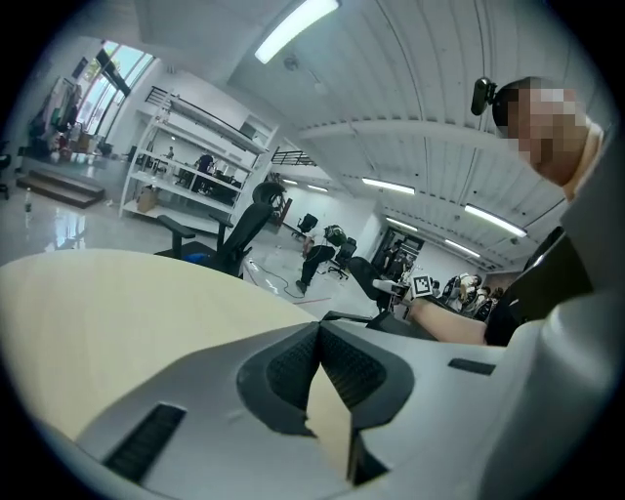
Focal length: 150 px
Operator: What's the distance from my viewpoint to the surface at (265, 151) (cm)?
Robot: about 234 centimeters
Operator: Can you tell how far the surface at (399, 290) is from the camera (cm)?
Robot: about 40 centimeters
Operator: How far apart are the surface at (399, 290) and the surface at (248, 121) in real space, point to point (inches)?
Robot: about 390 inches
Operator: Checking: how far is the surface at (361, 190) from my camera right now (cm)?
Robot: about 419 centimeters
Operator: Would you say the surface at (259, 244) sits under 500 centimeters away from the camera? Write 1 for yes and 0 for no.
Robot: 1
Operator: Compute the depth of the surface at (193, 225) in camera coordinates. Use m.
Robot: about 2.14 meters
